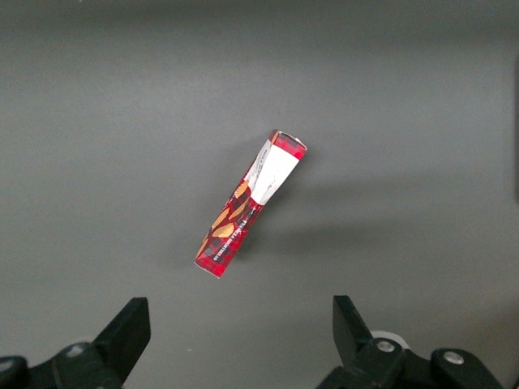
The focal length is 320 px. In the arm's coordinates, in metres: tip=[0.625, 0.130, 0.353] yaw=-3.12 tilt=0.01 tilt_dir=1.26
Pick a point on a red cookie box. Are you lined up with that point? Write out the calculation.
Red cookie box: at (251, 203)
Going straight down, the gripper lands at: (251, 207)
Offset right in the image: about 0.000 m
Offset up in the image: about 0.004 m
Image right, in the arm's axes = (cos(yaw), sin(yaw)) = (cos(-3.12), sin(-3.12)) = (-1.000, -0.022)
Image up, in the arm's axes = (-sin(yaw), cos(yaw)) = (0.022, -1.000)
Move = offset right * image right + offset up * image up = 0.000 * (-1.000, -0.022) + 0.004 * (0.022, -1.000) = (0.000, -0.004) m
New position = tip + move = (0.625, 0.130) + (0.000, -0.004) = (0.625, 0.126) m
Distance to move = sqrt(0.000^2 + (-0.004)^2) = 0.004 m
Lined up (within 0.02 m)? 0.004 < 0.02, so yes
